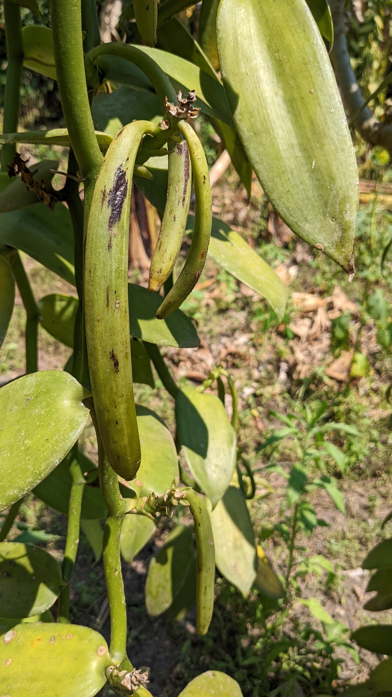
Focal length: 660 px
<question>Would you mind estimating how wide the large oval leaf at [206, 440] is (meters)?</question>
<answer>I'd put it at 0.039 meters.</answer>
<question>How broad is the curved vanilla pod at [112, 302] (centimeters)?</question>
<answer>Looks like 1.6 centimeters.</answer>
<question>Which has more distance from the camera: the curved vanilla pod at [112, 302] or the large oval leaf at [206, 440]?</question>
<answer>The large oval leaf is further.</answer>
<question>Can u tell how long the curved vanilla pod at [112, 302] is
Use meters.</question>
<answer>0.133 meters.</answer>
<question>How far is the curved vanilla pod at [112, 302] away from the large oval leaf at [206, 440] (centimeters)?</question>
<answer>Close to 25.4 centimeters.</answer>
